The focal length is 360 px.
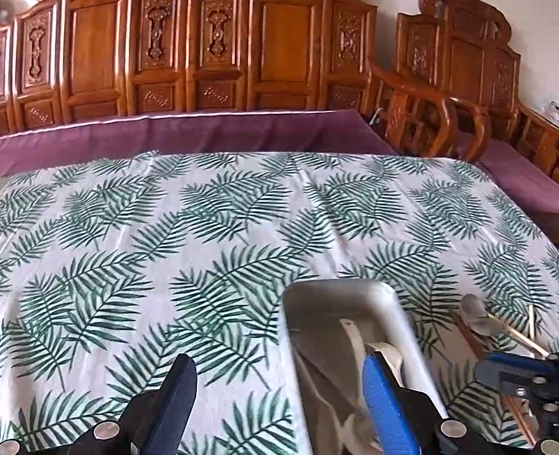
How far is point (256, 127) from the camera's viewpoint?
1100mm

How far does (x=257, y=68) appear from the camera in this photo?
3.985ft

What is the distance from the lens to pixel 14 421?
231mm

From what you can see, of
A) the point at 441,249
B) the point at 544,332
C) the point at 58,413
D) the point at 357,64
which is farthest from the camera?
the point at 357,64

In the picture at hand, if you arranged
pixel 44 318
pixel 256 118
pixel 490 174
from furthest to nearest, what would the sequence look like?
pixel 256 118 > pixel 490 174 > pixel 44 318

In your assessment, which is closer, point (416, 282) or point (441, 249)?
point (416, 282)

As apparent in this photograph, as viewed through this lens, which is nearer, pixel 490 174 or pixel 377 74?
pixel 490 174

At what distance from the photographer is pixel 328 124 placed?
117.1 cm

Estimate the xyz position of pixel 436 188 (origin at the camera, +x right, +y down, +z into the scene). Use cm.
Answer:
(32.0, -8.6, 67.8)

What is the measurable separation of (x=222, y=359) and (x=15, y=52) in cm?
143.8

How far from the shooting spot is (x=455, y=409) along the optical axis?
0.299 m

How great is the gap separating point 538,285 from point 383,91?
92.6 centimetres

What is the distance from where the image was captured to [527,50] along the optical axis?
4.377 feet

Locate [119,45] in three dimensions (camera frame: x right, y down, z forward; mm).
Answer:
(-574, -677, 1081)

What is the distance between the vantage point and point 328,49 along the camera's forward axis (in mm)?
1224

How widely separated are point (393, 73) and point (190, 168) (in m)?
0.927

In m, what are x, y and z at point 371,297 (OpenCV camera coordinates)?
(0.100, 0.075, 0.372)

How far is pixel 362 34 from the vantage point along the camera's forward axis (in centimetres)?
122.2

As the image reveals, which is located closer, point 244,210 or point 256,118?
point 244,210

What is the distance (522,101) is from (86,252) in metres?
2.011

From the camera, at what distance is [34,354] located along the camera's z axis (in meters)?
0.300

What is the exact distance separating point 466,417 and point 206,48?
1.290 meters

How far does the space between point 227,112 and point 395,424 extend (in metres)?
1.236
